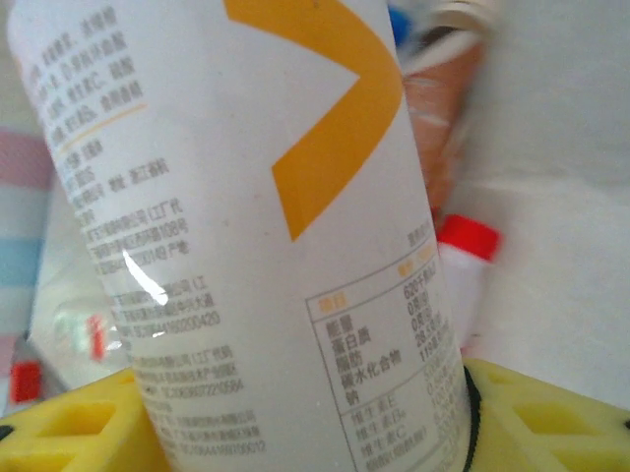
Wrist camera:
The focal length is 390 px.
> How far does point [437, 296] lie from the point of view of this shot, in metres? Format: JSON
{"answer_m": 0.066}
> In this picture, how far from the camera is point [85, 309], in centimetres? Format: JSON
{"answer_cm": 38.2}
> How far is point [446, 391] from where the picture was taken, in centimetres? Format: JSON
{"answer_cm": 6.5}
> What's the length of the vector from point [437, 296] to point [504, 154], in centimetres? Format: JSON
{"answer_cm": 17.3}
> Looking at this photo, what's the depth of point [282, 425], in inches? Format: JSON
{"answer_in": 2.1}
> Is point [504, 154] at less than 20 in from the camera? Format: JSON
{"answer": true}
